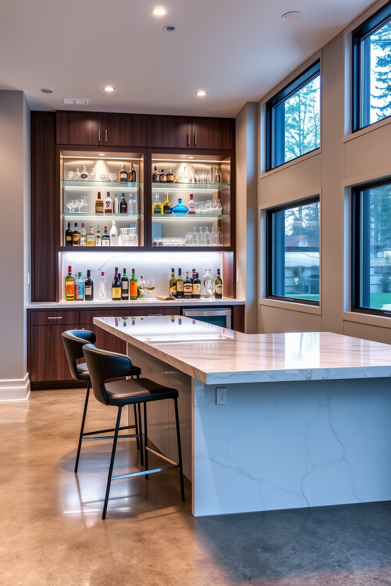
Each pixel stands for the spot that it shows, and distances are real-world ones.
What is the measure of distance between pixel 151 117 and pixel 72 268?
1.97 metres

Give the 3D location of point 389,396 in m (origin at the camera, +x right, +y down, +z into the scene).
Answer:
(0.99, 0.53, 2.63)

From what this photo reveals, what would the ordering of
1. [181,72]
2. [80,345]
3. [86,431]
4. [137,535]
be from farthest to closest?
[181,72], [86,431], [80,345], [137,535]

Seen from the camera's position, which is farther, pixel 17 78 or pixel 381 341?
pixel 17 78

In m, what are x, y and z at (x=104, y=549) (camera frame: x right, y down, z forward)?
(-0.39, 1.09, 2.20)

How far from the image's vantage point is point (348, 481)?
8.49 feet

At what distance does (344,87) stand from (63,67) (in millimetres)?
2431

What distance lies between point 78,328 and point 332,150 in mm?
3111

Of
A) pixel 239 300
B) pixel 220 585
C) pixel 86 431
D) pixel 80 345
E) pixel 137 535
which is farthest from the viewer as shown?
pixel 239 300

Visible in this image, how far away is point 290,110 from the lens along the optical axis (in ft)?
16.6

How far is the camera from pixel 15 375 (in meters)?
5.21

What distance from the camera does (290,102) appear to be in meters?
5.04

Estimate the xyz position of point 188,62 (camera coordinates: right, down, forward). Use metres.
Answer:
(-0.06, -2.00, 4.48)

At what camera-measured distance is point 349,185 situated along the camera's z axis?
3.82 m

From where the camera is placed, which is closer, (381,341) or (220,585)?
(220,585)

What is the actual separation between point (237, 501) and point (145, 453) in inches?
29.2

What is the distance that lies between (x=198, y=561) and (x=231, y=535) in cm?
25

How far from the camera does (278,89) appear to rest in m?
5.07

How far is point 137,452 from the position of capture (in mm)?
3480

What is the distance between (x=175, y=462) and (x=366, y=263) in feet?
6.57

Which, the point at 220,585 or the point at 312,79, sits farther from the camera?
the point at 312,79

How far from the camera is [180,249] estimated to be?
6035 mm

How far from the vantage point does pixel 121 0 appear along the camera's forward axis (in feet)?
11.2
